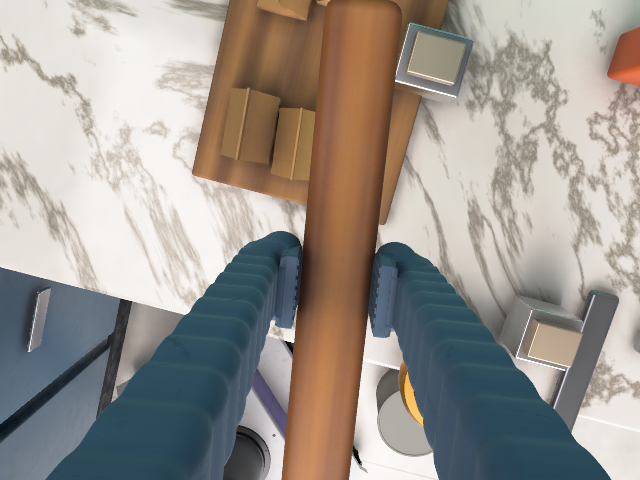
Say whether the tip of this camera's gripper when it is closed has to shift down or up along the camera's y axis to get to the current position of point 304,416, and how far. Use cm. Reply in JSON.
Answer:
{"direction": "down", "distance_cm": 7.7}

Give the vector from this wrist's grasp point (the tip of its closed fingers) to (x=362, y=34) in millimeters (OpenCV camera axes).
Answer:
(13, -127, -29)

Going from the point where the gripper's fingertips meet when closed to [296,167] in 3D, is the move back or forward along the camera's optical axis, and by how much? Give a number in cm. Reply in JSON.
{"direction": "forward", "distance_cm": 26.8}

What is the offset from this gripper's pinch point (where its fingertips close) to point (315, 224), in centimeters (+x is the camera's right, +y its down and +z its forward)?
(-1.1, -3.1, -1.2)

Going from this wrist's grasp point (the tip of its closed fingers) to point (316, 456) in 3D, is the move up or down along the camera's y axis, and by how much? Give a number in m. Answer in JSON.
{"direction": "down", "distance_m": 0.101}

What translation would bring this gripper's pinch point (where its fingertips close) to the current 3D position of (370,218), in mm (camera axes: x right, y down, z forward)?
(18, -35, -13)

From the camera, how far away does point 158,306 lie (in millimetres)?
660

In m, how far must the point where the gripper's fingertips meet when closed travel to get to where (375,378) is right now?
1.412

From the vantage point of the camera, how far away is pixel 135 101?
2.037 ft

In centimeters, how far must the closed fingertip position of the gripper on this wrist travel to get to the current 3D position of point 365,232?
3.4

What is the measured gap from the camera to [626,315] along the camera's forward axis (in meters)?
0.646

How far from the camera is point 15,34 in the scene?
2.009ft

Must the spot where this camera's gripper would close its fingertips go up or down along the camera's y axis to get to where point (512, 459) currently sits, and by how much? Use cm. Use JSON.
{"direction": "down", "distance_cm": 1.8}

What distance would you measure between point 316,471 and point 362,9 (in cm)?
25.3

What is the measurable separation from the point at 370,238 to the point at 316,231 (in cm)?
2.9

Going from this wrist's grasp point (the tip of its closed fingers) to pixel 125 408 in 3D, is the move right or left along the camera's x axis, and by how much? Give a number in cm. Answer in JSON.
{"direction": "left", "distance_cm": 4.7}

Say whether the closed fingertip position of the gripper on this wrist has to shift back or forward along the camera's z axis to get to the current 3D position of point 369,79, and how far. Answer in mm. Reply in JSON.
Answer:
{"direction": "back", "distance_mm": 25}

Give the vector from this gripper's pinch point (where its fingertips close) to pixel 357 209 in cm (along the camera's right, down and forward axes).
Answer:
(1.1, -3.9, -1.4)

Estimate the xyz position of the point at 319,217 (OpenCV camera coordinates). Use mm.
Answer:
(0, -12, 289)

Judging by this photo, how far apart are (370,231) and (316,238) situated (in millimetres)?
29
